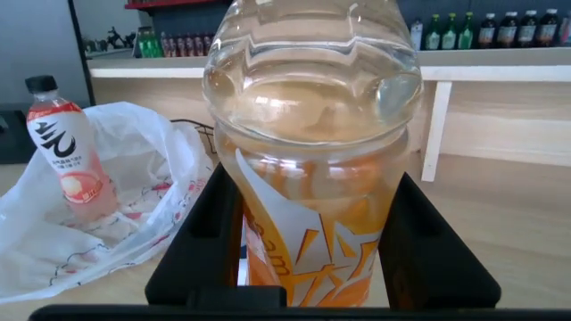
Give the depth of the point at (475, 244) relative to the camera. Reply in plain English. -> The camera is separated from the point at (475, 244) by 35.7 centimeters.
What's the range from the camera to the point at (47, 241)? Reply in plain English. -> The point at (47, 241) is at a depth of 41.2 centimeters.
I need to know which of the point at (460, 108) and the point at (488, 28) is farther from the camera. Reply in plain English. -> When the point at (460, 108) and the point at (488, 28) are compared by camera distance, the farther is the point at (488, 28).
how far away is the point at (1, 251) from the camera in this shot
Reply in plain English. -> The point at (1, 251) is at a depth of 36.9 centimeters.
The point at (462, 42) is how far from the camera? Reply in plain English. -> The estimated depth of the point at (462, 42) from the camera is 156.7 centimeters.
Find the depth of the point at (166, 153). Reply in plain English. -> In camera coordinates, the point at (166, 153) has a depth of 46.2 centimeters.
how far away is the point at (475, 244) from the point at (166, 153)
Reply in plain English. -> From the point at (166, 153) to the point at (475, 244) it is 45.2 centimeters.
